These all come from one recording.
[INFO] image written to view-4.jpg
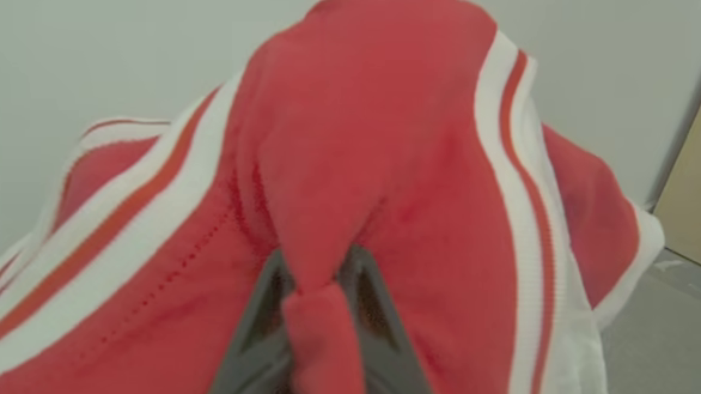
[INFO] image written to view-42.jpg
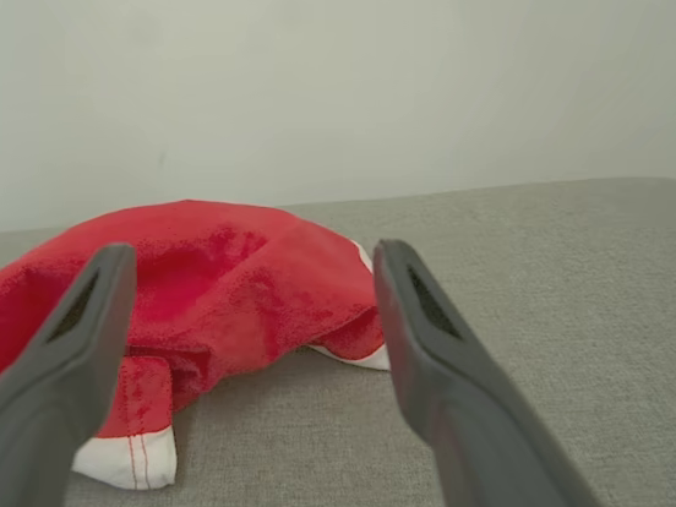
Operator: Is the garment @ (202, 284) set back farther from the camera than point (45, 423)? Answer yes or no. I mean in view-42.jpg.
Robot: yes
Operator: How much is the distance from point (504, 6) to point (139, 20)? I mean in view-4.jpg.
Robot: ~44.7 cm
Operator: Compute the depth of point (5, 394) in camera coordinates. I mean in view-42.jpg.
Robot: ~7.3 cm
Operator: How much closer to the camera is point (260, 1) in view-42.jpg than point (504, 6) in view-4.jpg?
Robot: 13.5 cm
